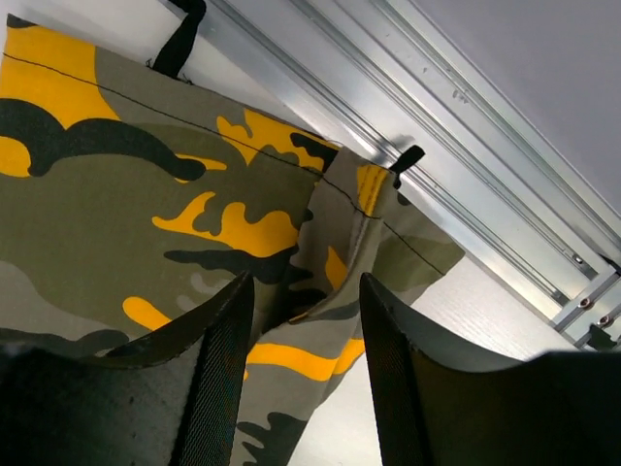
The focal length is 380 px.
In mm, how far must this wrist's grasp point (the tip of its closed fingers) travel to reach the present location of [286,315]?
118

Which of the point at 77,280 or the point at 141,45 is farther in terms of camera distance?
the point at 77,280

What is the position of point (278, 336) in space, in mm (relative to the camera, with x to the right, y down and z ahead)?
(-21, 67, 246)

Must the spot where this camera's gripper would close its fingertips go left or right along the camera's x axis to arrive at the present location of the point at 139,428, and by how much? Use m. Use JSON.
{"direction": "left", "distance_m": 0.023}

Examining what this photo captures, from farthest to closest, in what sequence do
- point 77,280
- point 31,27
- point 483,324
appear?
point 483,324 → point 77,280 → point 31,27

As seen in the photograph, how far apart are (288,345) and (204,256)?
3.14 inches

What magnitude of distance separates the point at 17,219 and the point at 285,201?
16.3cm

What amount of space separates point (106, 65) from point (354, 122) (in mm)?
144

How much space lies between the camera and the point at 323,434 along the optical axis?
0.32 m

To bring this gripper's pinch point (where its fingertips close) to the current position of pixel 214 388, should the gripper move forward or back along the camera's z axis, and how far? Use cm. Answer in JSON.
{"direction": "back", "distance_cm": 6.1}

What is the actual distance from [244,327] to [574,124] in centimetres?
26.1

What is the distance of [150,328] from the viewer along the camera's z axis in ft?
0.86

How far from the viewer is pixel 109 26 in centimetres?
20.2

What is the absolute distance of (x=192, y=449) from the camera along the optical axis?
0.08 m

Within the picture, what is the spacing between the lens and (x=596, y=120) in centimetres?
25.0

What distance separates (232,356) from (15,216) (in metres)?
0.20

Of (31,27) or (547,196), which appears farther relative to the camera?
(547,196)

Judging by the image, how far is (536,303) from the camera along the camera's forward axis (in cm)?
30.7

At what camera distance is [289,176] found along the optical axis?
0.23m

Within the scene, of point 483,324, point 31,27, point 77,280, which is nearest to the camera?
point 31,27

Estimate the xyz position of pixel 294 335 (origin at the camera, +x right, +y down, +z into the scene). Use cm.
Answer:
(-1.1, 6.6, 24.3)

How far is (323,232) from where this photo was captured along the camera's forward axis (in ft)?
0.76

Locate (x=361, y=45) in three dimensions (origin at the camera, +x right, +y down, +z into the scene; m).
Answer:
(0.030, -0.114, 0.229)

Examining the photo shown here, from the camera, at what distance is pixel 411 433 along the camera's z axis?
7.1 cm

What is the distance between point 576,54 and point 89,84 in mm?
285

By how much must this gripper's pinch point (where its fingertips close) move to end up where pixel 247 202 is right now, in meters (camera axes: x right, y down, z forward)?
(-0.036, -0.036, 0.084)

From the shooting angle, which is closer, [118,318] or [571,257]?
[118,318]
